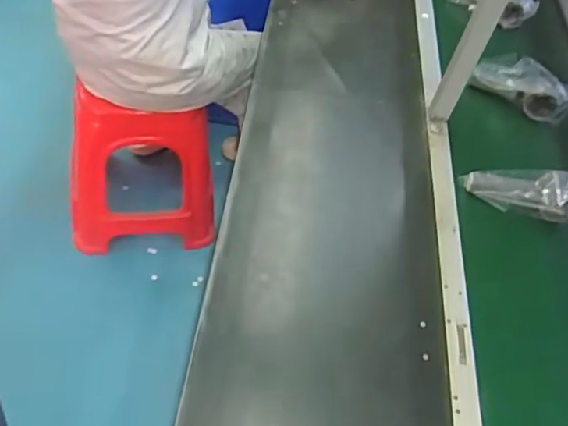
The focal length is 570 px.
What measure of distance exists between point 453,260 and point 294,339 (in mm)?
250

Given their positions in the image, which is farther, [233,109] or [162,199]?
[162,199]

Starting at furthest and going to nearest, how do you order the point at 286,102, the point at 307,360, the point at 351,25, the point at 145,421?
the point at 145,421 → the point at 351,25 → the point at 286,102 → the point at 307,360

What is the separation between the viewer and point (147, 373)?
144.3 cm

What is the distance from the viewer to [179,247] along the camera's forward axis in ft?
4.964

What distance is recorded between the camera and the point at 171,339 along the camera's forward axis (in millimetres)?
1460

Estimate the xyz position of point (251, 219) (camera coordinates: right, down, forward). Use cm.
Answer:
(-4.4, 0.9, 77.2)

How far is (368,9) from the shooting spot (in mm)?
1144

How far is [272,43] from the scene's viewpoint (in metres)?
1.062

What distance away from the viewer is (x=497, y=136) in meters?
1.025

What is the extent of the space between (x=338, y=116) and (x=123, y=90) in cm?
47.3

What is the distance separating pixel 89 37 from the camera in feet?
3.538

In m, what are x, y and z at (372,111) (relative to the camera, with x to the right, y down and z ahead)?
(0.153, -0.176, 0.985)

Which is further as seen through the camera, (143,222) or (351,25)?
(143,222)

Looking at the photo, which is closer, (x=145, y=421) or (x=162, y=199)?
(x=145, y=421)

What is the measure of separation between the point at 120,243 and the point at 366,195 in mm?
875

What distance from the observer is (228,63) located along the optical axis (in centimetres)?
122.9

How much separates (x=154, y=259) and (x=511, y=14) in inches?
40.37

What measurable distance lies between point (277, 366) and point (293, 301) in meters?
0.096

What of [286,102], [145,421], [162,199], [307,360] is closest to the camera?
[307,360]

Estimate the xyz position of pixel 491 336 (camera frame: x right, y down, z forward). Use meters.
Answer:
(0.339, 0.203, 0.941)

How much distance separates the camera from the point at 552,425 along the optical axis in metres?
0.921

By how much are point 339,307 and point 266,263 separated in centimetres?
10.9
